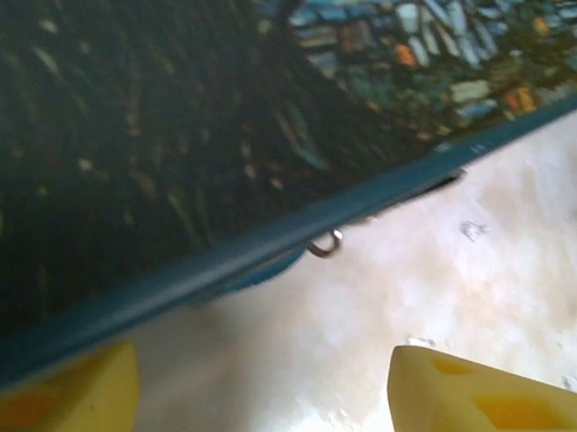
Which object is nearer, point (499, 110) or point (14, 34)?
point (14, 34)

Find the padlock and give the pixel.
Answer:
(257, 272)

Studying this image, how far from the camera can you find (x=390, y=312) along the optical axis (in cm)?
14.4

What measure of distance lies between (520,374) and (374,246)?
7.6 centimetres

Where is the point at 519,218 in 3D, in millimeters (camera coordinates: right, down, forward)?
(94, 1, 192)

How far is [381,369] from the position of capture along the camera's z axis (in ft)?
0.450

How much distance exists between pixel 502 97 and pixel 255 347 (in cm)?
8.2

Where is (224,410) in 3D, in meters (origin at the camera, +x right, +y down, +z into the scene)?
(-0.015, 0.046, 0.109)

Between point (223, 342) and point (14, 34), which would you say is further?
point (223, 342)

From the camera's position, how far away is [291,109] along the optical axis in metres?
0.043

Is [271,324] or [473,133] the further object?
[271,324]

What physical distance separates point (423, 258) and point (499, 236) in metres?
0.045

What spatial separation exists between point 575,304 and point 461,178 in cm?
7.8

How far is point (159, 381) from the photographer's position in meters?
0.103

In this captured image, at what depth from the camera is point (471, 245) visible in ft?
0.562

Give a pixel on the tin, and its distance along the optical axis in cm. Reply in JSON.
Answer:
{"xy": [129, 90], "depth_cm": 3.3}

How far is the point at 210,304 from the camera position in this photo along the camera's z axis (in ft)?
0.371

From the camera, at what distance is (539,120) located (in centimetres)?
6.7

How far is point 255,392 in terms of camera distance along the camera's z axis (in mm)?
114
